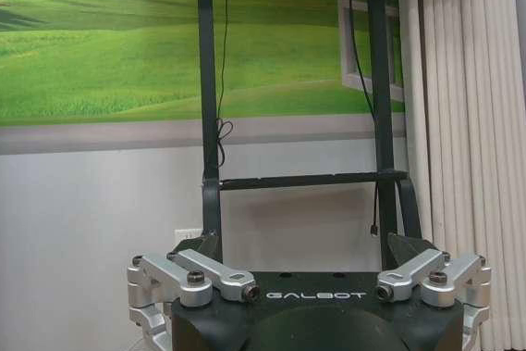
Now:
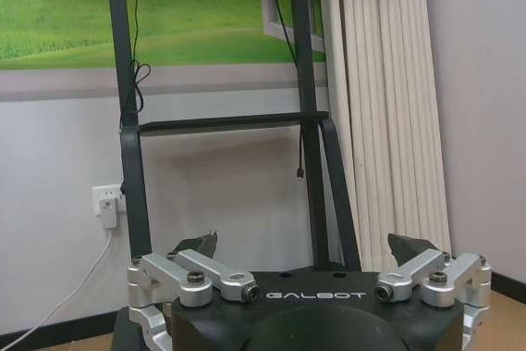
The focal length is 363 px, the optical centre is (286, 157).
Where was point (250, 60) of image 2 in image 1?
[328, 111]
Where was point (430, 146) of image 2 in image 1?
[521, 207]
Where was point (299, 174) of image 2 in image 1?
[373, 231]
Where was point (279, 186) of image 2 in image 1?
[351, 238]
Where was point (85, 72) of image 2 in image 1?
[175, 124]
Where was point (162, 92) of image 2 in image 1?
[242, 142]
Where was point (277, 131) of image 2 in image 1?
[352, 186]
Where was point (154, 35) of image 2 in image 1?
[238, 89]
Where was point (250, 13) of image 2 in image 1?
[329, 65]
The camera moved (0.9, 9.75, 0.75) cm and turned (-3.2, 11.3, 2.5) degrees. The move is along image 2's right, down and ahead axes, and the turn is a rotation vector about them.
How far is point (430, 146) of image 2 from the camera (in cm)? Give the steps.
In image 1: (521, 207)
Lens distortion: small
Without the rotation = (521, 207) rotated by (3.2, -11.3, -2.5) degrees = (430, 175)
Disparity in y = 175 - 146 = 29 px
Pixels from centre = 175 - 157 = 18 px
Depth = (focal length * move down - pixels from centre * move ahead) / disparity = (363 * 9.75 - 18 * 0.75) / 29 = (3539.25 - 13.5) / 29 = 3525.75 / 29 = 121.6 cm
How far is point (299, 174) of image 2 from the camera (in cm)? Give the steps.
In image 1: (373, 231)
Lens distortion: small
Without the rotation = (373, 231) rotated by (3.2, -11.3, -2.5) degrees = (302, 206)
Disparity in y = 206 - 174 = 32 px
Pixels from centre = 206 - 157 = 49 px
Depth = (focal length * move down - pixels from centre * move ahead) / disparity = (363 * 9.75 - 49 * 0.75) / 32 = (3539.25 - 36.75) / 32 = 3502.5 / 32 = 109.5 cm
